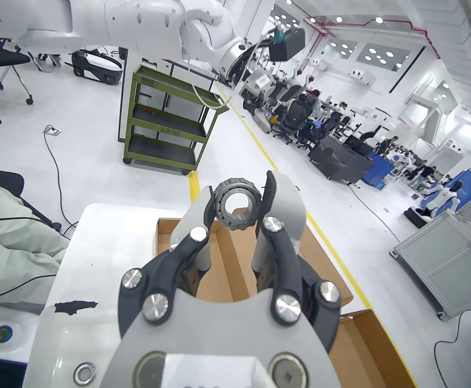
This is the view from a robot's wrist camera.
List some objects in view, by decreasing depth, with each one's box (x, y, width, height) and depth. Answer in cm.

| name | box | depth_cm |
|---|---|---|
| black office chair | [272, 101, 36, 44] | 349.1 |
| black office chair | [310, 112, 32, 35] | 343.9 |
| dark grey sofa | [308, 136, 65, 48] | 288.6 |
| green utility cart | [123, 65, 106, 110] | 153.9 |
| grey metal cabinet | [118, 51, 98, 96] | 150.1 |
| brown cardboard box | [156, 219, 259, 169] | 30.0 |
| white humanoid robot | [0, 0, 340, 388] | 5.0 |
| small metal ring | [268, 353, 40, 35] | 4.6 |

